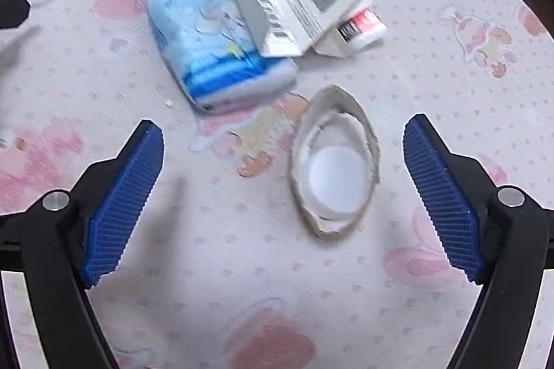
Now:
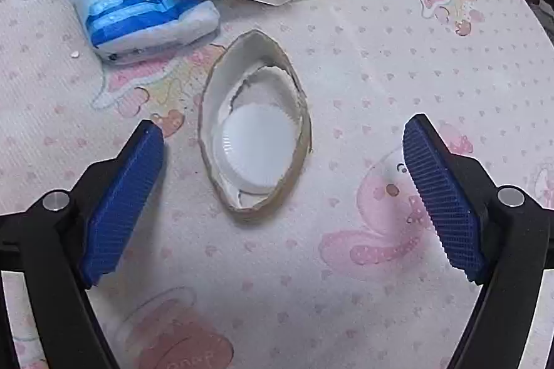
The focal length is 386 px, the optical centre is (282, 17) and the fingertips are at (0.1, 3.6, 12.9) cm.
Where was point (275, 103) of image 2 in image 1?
[346, 143]
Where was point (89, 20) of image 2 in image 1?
[188, 76]
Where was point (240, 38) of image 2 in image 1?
[322, 92]
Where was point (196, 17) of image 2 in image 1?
[278, 71]
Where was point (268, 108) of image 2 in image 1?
[343, 149]
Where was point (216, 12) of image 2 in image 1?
[294, 66]
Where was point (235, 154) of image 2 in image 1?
[318, 188]
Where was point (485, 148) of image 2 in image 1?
[516, 176]
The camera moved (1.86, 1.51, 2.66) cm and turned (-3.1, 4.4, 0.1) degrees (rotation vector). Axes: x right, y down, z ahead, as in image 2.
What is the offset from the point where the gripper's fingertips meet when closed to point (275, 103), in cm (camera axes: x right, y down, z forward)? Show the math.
Same point in image 1: (346, 143)
Lens distortion: too large to triangulate
Depth: about 14.0 cm
Right of the camera = (x - centre x) * depth / focal length = (275 - 282) * 14.0 / 386 = -0.3 cm
Down from the camera = (y - centre y) * depth / focal length = (103 - 17) * 14.0 / 386 = 3.1 cm
From the fingertips = (right, down, depth) - fingertips = (-0.3, 3.1, 14.0) - (0.1, 3.6, 12.9) = (-0.4, -0.5, 1.1) cm
Between the fingers? maybe
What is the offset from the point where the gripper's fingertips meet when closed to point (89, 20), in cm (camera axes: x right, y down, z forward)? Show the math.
Same point in image 1: (188, 76)
Lens distortion: too large to triangulate
Depth: about 12.8 cm
Right of the camera: about -7.0 cm
Down from the camera: about 0.1 cm
From the fingertips = (right, down, depth) - fingertips = (-7.0, 0.1, 12.8) - (0.1, 3.6, 12.9) = (-7.1, -3.5, -0.1) cm
Between the fingers? no
